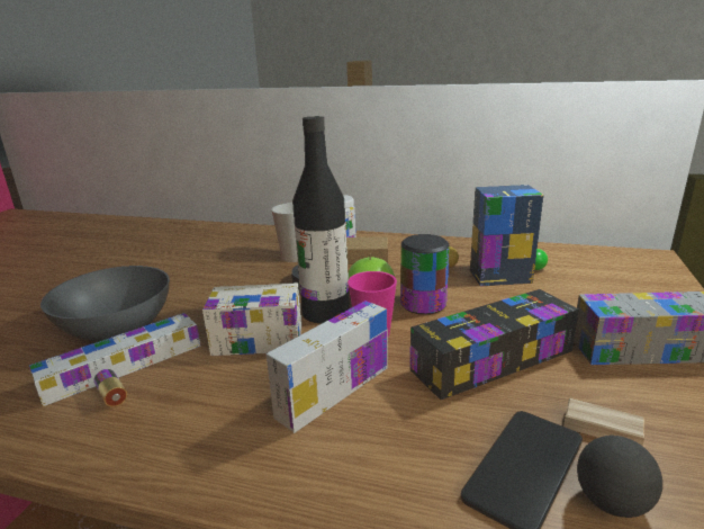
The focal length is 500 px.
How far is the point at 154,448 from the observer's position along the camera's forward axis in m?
0.534

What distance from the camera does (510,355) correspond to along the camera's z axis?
617mm

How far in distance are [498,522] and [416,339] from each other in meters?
0.227

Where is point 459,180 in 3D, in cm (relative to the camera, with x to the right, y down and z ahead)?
(23.6, -18.4, 109.6)

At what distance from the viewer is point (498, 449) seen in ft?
1.656

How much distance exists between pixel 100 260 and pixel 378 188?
0.620 meters

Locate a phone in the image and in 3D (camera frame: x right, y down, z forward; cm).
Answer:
(522, 473), at (16.3, 20.0, 47.6)

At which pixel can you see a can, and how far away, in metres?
(424, 274), 0.748 metres

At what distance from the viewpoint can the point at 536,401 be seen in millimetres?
583

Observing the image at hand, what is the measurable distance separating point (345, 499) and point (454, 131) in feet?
2.650

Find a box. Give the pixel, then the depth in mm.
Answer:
(490, 341), 592 mm

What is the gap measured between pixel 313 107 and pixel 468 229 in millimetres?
445

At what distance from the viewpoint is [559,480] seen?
46.7 cm

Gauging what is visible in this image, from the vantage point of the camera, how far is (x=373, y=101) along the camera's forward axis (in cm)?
108.0

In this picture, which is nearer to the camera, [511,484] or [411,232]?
[511,484]

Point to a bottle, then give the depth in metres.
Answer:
(319, 231), 0.706 metres

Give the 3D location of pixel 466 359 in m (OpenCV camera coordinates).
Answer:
(0.134, 0.111, 0.584)

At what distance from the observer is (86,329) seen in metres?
0.682

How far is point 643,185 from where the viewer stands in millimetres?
998

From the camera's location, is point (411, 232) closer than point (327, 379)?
No

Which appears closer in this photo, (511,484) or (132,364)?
(511,484)
